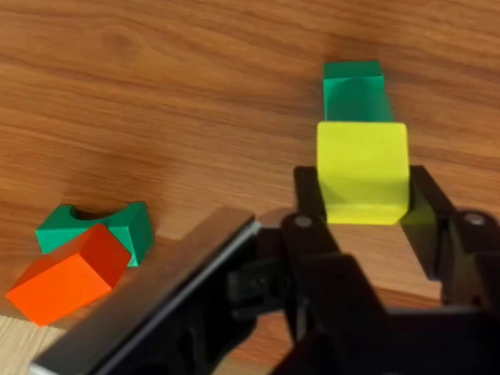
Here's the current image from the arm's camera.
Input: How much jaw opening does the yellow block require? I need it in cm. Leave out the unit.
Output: 3
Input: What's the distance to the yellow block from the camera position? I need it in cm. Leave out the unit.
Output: 16
